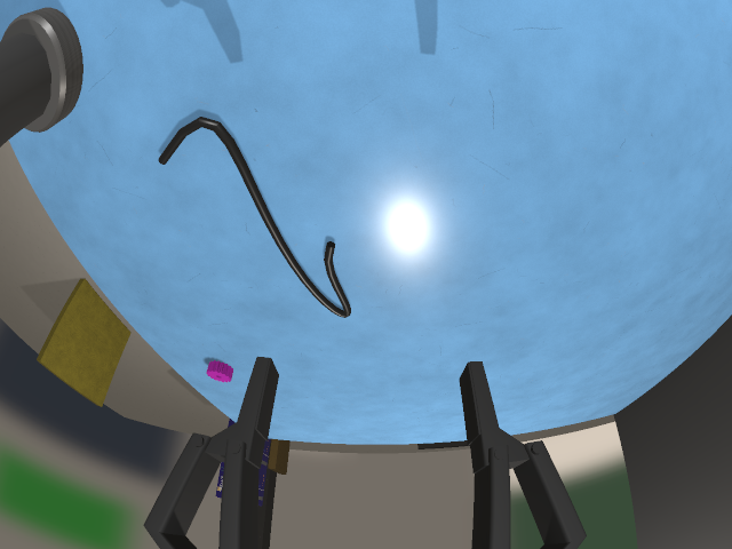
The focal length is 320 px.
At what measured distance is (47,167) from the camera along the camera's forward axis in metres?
0.166

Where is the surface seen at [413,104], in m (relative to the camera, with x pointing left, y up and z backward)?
(-0.025, 0.091, -0.155)

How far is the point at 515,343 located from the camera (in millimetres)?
334

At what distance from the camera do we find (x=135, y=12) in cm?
10.2

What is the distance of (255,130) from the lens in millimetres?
167

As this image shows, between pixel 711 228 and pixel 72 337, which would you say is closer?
pixel 711 228

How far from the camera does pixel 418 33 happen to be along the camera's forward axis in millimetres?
126

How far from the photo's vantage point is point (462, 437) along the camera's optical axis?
0.649 m

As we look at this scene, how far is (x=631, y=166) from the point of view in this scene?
0.542 ft

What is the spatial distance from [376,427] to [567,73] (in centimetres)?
60.3

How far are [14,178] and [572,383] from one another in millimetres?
2264

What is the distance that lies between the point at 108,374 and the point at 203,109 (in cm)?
221.2

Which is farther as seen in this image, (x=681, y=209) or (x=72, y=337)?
(x=72, y=337)

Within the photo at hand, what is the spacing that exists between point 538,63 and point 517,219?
10.9cm

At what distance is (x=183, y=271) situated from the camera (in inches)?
10.13

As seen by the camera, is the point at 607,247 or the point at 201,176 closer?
the point at 201,176

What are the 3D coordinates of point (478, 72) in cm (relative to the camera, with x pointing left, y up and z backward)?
(-5.9, 10.6, -13.9)
